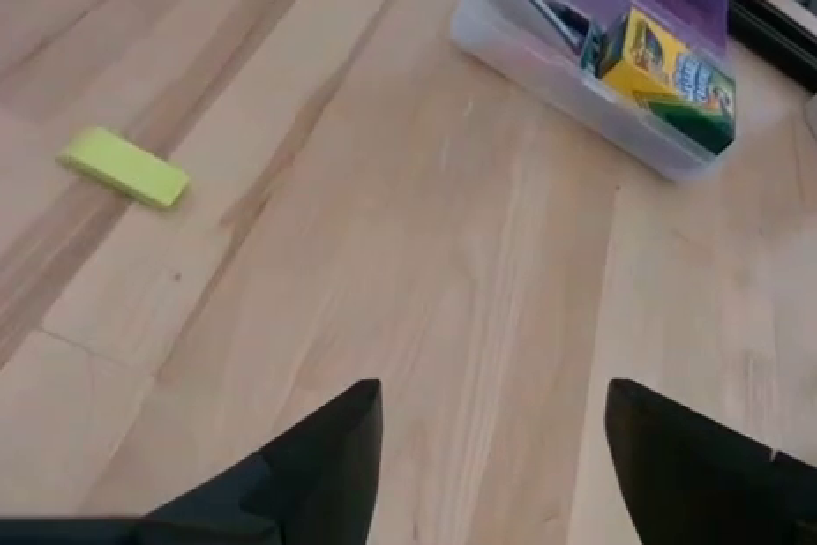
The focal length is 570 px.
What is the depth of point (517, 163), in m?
0.354
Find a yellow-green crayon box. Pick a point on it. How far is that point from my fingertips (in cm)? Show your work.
Where the fingertips would meet: pixel (494, 399), depth: about 10.9 cm
Yellow-green crayon box: pixel (650, 69), depth: about 37.2 cm
Forward = object depth - fingertip depth = 37.2 - 10.9 = 26.3 cm
Right of the fingertips: about 12.7 cm
Down from the fingertips: about -17.0 cm
Straight-line distance = sqrt(forward^2 + right^2 + down^2) = sqrt(26.3^2 + 12.7^2 + (-17.0)^2) = 33.8 cm
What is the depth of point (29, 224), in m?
0.222
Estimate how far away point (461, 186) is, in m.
0.326
